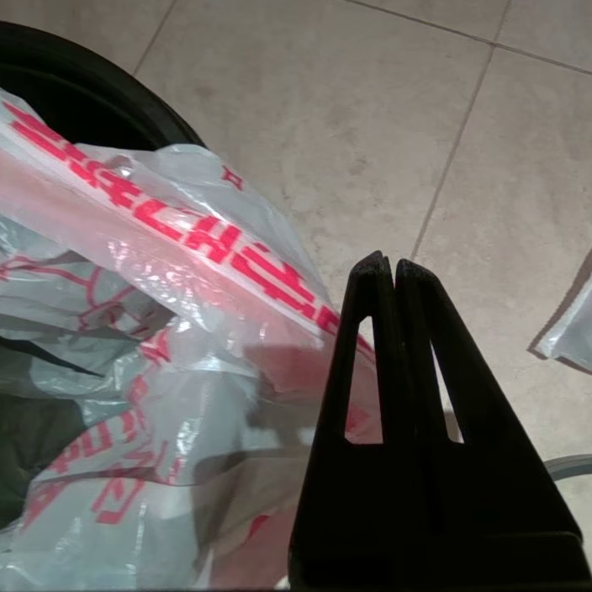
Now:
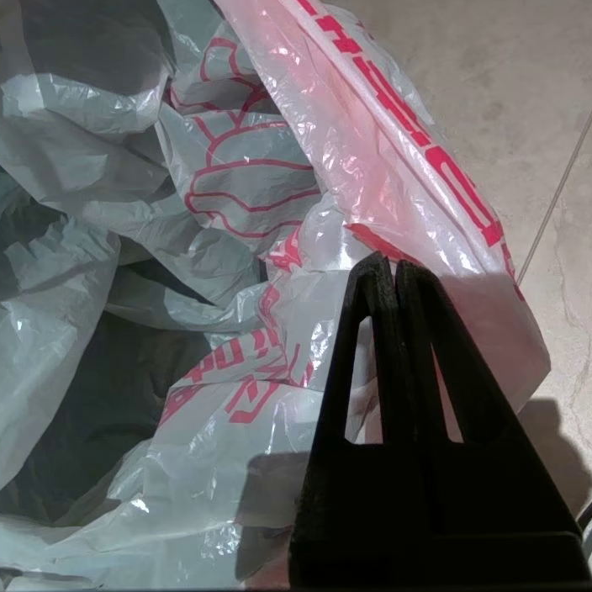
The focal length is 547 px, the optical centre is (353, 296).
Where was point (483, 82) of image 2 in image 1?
[347, 139]
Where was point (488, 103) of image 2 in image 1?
[353, 159]
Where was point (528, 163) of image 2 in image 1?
[391, 216]
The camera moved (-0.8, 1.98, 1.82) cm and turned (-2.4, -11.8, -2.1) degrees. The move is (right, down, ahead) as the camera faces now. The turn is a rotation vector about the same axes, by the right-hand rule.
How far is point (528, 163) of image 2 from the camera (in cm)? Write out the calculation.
In image 1: (391, 216)
Lens distortion: small
With the camera's turn undone = (391, 216) rotated by (2.4, 11.8, 2.1) degrees = (512, 193)
Disparity in y = 193 - 163 = 30 px
Pixels from centre = 193 - 296 = -103 px
Depth = (focal length * move down - pixels from centre * move ahead) / disparity = (547 * 1.98 - (-103) * 1.82) / 30 = (1083.06 - (-187.46)) / 30 = 1270.52 / 30 = 42.4 cm
